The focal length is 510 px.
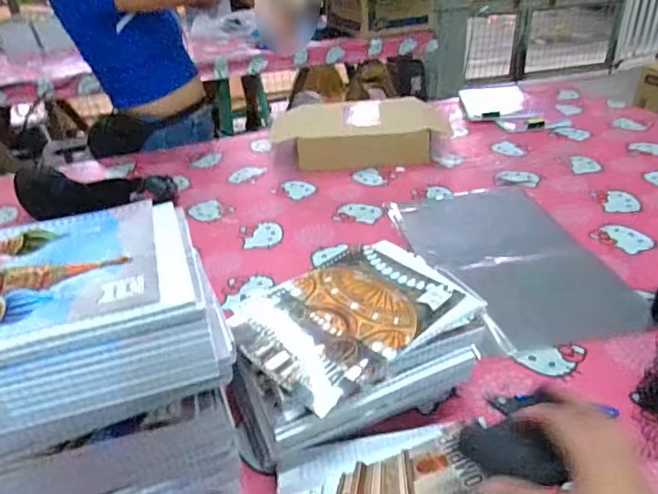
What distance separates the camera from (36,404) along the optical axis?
339mm

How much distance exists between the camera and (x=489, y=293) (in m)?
0.694

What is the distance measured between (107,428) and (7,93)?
2.036 metres

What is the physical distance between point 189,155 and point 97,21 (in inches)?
12.84

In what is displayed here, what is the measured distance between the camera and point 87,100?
6.542ft

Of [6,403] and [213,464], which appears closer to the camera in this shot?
[6,403]

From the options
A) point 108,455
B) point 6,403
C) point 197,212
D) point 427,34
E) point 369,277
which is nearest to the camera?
point 6,403

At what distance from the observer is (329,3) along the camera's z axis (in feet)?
6.639

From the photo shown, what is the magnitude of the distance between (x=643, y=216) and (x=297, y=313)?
0.644 metres

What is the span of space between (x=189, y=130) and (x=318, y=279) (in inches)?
34.29

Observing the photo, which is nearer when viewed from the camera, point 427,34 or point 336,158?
point 336,158

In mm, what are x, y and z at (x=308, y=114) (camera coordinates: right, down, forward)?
(-46, -293, 1130)

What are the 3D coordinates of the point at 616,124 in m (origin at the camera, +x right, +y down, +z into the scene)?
(0.679, -0.290, 1.203)

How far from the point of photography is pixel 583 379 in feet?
1.823

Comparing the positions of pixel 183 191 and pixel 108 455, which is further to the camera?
pixel 183 191

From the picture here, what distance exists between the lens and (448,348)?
1.540 feet

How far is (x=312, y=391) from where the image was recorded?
417 mm

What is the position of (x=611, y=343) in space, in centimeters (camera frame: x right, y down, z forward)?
(33.0, 11.3, 59.6)

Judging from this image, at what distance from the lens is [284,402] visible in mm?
425

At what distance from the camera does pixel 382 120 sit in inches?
43.31

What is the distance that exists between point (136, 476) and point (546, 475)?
32.0 centimetres

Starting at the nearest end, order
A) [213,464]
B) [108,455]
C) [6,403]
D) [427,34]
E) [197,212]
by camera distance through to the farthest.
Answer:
[6,403] → [108,455] → [213,464] → [197,212] → [427,34]

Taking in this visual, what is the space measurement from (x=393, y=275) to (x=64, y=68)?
1.954m
